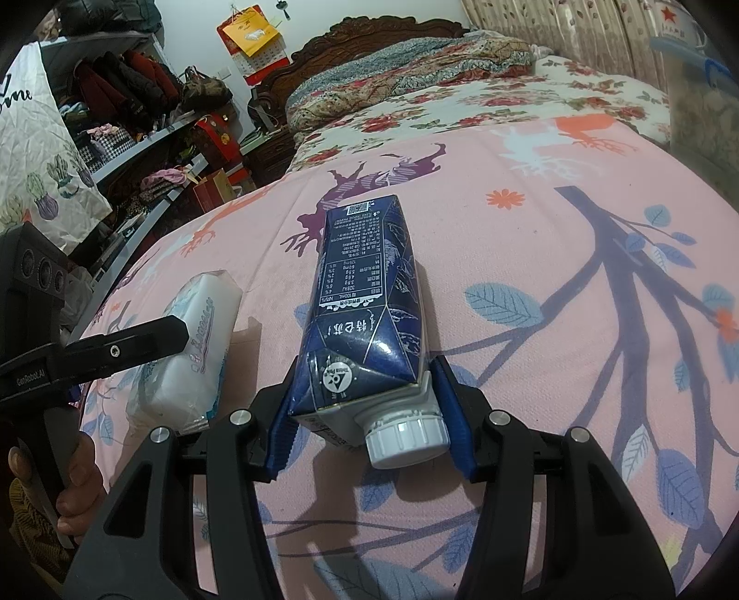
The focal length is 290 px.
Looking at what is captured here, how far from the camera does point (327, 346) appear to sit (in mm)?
94

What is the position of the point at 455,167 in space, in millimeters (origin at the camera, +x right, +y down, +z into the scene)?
(92, -139, 272)

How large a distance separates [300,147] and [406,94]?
58.1cm

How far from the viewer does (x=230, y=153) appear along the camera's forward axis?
5.414ft

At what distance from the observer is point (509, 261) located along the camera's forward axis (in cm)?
15.9

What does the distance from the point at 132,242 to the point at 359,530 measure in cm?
135.7

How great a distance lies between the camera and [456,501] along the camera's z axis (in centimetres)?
8.8

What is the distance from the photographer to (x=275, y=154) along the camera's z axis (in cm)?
163.7

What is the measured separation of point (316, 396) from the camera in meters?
0.09

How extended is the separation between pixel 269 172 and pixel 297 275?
183.6 centimetres

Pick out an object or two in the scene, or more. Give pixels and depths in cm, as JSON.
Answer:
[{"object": "pack", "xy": [194, 351], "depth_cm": 12.3}, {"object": "dark blue milk carton", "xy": [370, 286], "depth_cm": 10.7}]

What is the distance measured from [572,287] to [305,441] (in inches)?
6.52

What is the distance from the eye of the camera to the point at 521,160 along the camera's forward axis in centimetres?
24.5

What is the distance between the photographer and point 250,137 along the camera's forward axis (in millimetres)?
1593

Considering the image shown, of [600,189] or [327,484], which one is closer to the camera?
[327,484]

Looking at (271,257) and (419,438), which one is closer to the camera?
(419,438)

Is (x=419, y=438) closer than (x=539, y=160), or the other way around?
(x=419, y=438)

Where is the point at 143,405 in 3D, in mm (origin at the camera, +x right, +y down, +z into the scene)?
(-112, 54, 100)
